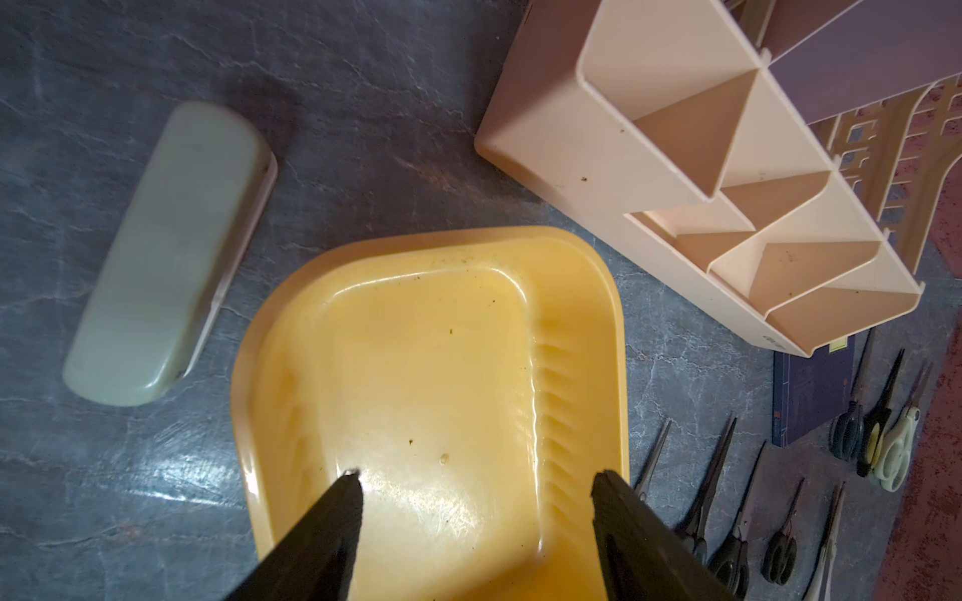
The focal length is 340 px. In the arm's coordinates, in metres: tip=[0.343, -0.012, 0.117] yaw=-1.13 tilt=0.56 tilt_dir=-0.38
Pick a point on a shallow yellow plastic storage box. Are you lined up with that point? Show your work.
Shallow yellow plastic storage box: at (429, 366)
Where the gripper would land: (399, 377)
Offset right in the image ≈ 0.017 m
Offset up in the image ≈ 0.004 m
Image right, in the arm's axes = (cos(yaw), sin(yaw)) = (cos(-1.13), sin(-1.13)) = (0.427, -0.904)
Image up, in the arm's axes = (-sin(yaw), cos(yaw)) = (0.904, 0.427)
Move = offset right × image right + offset up × image up = 0.017 × (0.427, -0.904) + 0.004 × (0.904, 0.427) = (0.011, -0.014) m
Target = tip + move = (0.343, -0.012) + (0.011, -0.014) = (0.354, -0.026) m
Length of the move = √(0.011² + (-0.014)²) = 0.018 m
Lined up (within 0.02 m)? 0.018 < 0.02, so yes
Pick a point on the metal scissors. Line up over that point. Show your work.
Metal scissors: at (729, 560)
Where the gripper would land: (399, 377)
Offset right in the image ≈ 0.321 m
Offset up in the image ≈ -0.219 m
Image right, in the arm's axes = (cos(yaw), sin(yaw)) = (cos(-1.13), sin(-1.13)) = (0.427, -0.904)
Image up, in the arm's axes = (-sin(yaw), cos(yaw)) = (0.904, 0.427)
Move = offset right × image right + offset up × image up = 0.321 × (0.427, -0.904) + (-0.219) × (0.904, 0.427) = (-0.061, -0.384) m
Target = tip + move = (0.343, -0.012) + (-0.061, -0.384) = (0.282, -0.396) m
Length of the move = √((-0.061)² + (-0.384)²) = 0.389 m
Lined up to begin with (within 0.02 m)? 0.389 ≥ 0.02, so no
